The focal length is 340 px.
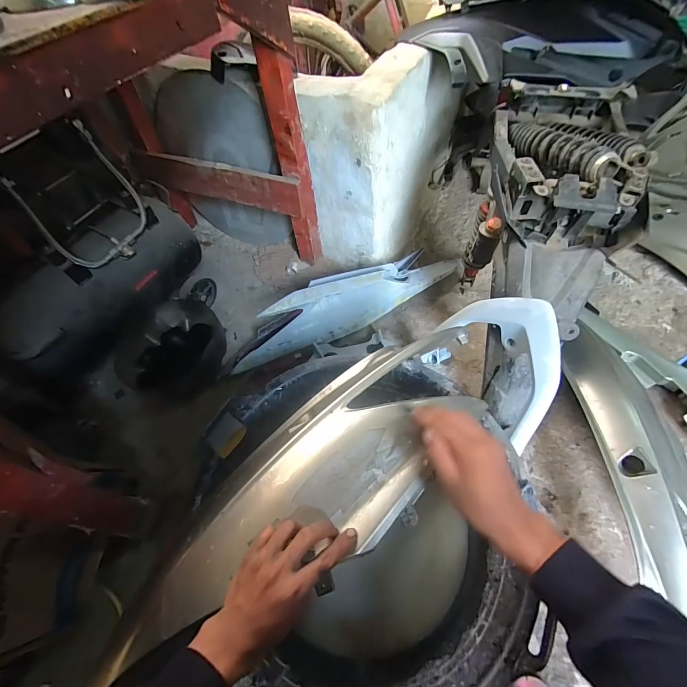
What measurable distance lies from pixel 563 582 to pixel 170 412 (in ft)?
2.58

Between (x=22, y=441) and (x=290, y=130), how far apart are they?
703 millimetres

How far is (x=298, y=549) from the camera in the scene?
33.6 centimetres

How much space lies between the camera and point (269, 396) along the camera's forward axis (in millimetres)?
568

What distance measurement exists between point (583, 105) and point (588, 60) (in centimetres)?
7.8

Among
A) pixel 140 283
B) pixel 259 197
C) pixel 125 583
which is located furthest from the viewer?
pixel 259 197

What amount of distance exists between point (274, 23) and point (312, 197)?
0.34m

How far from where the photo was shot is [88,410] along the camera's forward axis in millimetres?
830

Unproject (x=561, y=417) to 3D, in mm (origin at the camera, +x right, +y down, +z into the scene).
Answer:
(480, 164, 749)

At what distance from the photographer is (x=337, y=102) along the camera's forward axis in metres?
0.68

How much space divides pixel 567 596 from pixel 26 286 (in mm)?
961

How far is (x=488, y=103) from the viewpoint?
103.6 cm

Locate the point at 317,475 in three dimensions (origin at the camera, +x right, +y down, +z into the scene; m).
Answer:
(-0.031, 0.159, 0.409)

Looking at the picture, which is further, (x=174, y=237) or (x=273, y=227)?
(x=273, y=227)

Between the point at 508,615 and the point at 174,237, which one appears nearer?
the point at 508,615

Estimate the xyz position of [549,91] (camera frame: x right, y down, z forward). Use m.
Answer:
(0.427, -0.522, 0.704)

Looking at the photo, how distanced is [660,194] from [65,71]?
4.900 ft

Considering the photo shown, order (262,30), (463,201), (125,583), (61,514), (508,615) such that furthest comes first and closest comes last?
(463,201) > (125,583) > (262,30) > (61,514) > (508,615)

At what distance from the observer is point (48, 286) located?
686 mm

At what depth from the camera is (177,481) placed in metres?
0.74

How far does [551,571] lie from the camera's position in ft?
0.96

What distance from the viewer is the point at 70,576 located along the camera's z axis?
0.55m
